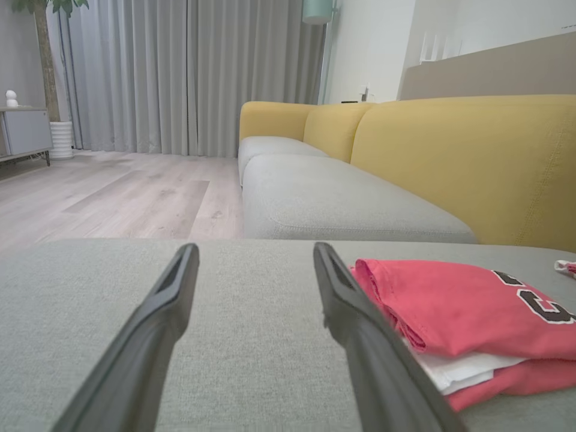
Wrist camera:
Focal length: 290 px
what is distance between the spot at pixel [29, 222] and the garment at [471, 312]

Looks like 172.6 centimetres.

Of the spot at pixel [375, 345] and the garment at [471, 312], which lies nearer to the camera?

Going with the spot at pixel [375, 345].

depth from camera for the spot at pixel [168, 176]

238.1 centimetres.

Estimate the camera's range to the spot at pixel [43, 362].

The camera is 20.3 centimetres from the spot at pixel [43, 362].

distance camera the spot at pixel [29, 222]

Roughly 126.4 centimetres from the viewpoint.

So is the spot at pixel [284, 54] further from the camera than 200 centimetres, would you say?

Yes.

